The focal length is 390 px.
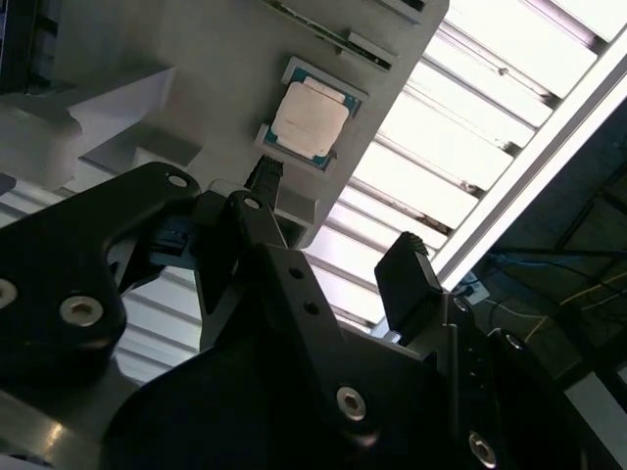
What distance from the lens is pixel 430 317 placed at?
121 millimetres

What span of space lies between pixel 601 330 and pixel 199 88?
169.7 cm

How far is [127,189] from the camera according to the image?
0.095 metres

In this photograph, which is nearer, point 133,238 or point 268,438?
point 268,438

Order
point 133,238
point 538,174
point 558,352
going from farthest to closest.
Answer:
point 558,352 → point 538,174 → point 133,238

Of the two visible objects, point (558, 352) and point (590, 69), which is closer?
point (590, 69)

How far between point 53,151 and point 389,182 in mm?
222

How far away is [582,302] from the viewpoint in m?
1.350

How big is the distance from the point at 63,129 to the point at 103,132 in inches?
2.00

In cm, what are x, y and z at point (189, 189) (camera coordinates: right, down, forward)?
(-3.4, -1.2, 10.7)

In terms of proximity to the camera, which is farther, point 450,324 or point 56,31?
point 56,31

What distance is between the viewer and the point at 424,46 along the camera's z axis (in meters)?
0.247

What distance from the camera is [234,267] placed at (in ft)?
0.328

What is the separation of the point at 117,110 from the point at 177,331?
0.823 ft

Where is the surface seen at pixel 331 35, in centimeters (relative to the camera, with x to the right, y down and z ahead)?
(1.2, -11.7, 23.0)

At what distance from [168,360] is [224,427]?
38.8 cm

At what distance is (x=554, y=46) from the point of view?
25.2 centimetres

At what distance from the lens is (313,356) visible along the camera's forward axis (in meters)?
0.068

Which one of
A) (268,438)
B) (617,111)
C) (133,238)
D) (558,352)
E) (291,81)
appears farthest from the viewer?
(558,352)

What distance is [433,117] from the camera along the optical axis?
0.276 meters

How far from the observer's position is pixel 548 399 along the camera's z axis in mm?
94

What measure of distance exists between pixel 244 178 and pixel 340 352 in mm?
239

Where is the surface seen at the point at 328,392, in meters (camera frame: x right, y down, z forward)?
(0.003, 0.026, 0.063)
